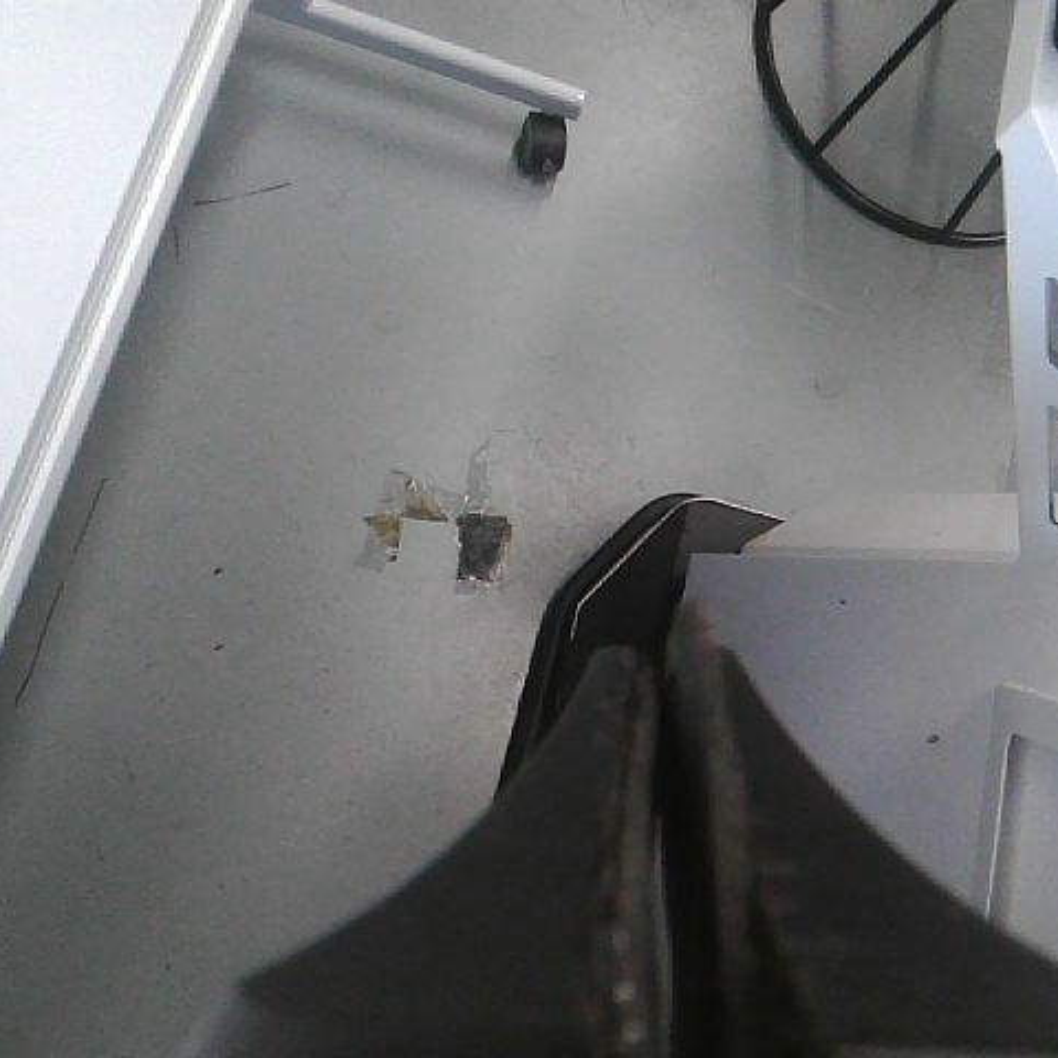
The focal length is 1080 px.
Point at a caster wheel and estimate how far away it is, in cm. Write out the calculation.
Position in the image: (543, 137)
Opposite edges: (533, 177), (549, 115)
Span in the image = √((549 - 533)² + (177 - 115)²) = 64 px
Physical span ≈ 6.6 cm
Distance = focal length · physical span / span in the image = 1080 · 6.6 / 64 = 111.4 cm
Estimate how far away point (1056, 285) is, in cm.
43.1
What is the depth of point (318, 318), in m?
1.04
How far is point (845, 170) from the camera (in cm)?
123.3
